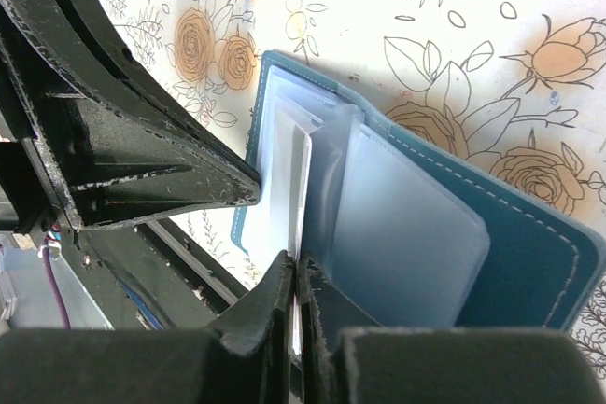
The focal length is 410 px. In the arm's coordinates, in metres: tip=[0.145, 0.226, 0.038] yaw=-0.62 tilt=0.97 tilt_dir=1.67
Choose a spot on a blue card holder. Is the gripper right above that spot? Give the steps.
Blue card holder: pixel (543, 265)
Where the gripper would land: (350, 238)
Error right in the picture ≈ 0.077 m
Error up in the picture ≈ 0.012 m, after correcting for the viewing angle (in raw pixels, the point is below the landing spot)
Picture right, in the arm's axes = (cos(yaw), sin(yaw)) = (cos(-0.62), sin(-0.62)) = (0.814, -0.581)
Picture up, in the arm's axes = (-sin(yaw), cos(yaw)) = (0.581, 0.814)
Move = error right × picture right + error up × picture up = 0.077 × (0.814, -0.581) + 0.012 × (0.581, 0.814) = (0.070, -0.035) m
New position = tip + move = (0.145, 0.226) + (0.070, -0.035) = (0.215, 0.191) m
Distance to move = √(0.070² + (-0.035)²) = 0.078 m
Lined up (within 0.02 m)? 0.078 ≥ 0.02, so no
